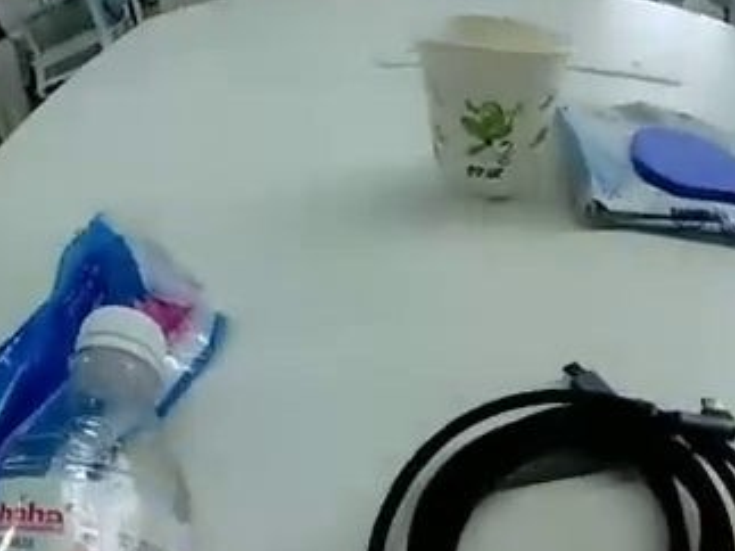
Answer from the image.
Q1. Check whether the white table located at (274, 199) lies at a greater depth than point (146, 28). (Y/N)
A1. N

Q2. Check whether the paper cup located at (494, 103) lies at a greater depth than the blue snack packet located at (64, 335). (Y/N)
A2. Y

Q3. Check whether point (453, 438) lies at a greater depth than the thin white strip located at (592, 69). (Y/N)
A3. N

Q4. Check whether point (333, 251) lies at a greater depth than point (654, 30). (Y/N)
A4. N

